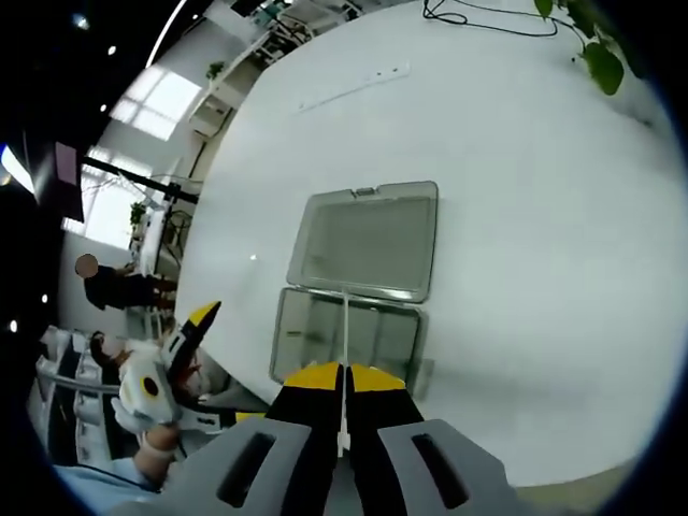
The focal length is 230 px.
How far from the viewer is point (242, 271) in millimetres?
392

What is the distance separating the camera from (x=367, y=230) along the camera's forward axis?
0.764 feet

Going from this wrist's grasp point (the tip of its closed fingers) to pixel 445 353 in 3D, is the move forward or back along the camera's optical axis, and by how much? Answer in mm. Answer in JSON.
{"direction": "forward", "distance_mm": 62}

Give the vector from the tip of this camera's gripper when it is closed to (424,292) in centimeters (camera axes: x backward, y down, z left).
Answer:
(-4.9, -3.8, -6.0)

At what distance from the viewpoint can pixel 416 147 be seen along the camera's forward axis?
0.813 feet

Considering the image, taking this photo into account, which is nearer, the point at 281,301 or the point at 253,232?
the point at 281,301

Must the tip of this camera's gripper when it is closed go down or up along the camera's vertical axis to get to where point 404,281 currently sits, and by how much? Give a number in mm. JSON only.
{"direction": "up", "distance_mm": 46}

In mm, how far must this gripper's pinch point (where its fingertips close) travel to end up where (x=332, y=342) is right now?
135

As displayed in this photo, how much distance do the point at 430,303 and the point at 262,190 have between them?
0.369 m

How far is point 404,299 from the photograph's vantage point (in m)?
0.182

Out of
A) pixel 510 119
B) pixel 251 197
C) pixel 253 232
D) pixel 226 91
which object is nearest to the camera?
pixel 510 119

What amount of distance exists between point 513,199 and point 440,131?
0.415 ft

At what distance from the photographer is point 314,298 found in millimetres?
282

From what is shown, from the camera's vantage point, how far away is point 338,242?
0.819 feet

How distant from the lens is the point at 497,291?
0.173 m

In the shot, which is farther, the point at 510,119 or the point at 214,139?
the point at 214,139

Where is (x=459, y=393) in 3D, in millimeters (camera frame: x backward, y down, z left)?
(-169, 124, -108)

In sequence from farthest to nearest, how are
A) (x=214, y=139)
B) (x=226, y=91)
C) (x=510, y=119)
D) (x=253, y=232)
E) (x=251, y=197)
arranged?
(x=214, y=139), (x=226, y=91), (x=251, y=197), (x=253, y=232), (x=510, y=119)

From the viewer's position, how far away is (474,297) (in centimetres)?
18.4

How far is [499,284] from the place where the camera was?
0.566 feet

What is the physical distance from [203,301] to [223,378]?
62.6 cm

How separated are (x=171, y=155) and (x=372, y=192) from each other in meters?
4.893

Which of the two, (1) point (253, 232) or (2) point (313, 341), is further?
(1) point (253, 232)

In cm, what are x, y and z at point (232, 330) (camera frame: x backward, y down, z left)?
(-37.9, 12.8, 21.2)

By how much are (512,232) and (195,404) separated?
38.9cm

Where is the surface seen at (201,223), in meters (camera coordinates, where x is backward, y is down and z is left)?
(-0.593, -0.122, 0.440)

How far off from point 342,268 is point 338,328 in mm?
73
